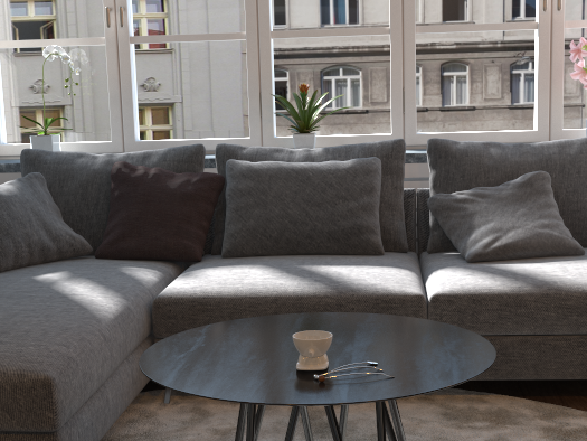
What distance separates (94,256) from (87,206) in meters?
0.23

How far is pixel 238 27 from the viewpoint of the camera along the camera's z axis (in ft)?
197

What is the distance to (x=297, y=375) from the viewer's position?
2.15m

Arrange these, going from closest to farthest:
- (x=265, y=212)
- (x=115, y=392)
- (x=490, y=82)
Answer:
(x=115, y=392), (x=265, y=212), (x=490, y=82)

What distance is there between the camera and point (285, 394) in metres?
2.01

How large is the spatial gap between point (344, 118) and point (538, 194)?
56252 mm

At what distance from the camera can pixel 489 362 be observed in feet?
7.25

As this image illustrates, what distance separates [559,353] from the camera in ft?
10.9

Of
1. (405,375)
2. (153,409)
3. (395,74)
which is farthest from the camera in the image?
(395,74)

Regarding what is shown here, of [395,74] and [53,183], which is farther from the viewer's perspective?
[395,74]

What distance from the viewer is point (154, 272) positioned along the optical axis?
3.81 metres

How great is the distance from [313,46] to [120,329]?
58.0 meters

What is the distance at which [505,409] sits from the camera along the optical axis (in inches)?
131

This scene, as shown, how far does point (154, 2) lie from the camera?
61.2m

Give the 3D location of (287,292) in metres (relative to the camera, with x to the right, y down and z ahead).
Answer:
(-0.02, 0.25, 3.42)

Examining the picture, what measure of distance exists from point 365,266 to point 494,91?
54.7 metres

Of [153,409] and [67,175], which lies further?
[67,175]

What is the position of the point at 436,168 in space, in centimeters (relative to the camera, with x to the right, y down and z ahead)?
(60, -22, 418)

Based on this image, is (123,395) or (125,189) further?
(125,189)

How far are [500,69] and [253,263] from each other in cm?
5472

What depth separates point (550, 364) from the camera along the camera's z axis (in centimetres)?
332

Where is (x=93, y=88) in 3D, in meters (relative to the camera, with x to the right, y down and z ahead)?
(-12.51, -8.17, 62.49)

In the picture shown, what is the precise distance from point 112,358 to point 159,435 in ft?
1.17
